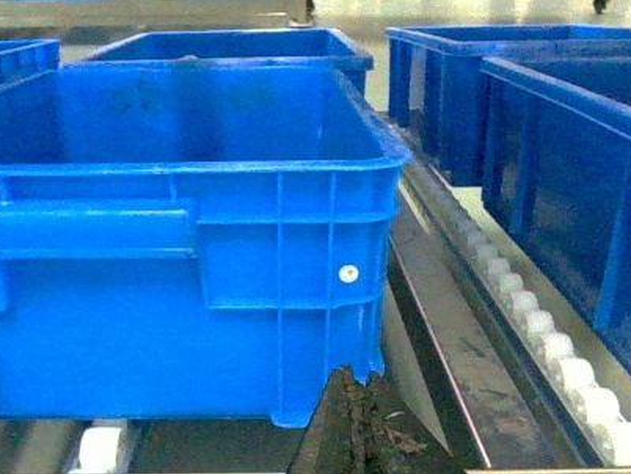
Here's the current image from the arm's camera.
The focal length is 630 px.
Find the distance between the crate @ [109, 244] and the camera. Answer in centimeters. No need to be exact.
30
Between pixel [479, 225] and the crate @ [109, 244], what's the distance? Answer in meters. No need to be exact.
0.56
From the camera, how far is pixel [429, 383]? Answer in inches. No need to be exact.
17
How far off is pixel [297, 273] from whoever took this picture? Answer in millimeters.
320
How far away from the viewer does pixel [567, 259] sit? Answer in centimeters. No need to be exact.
54
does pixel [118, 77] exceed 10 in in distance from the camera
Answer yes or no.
Yes.
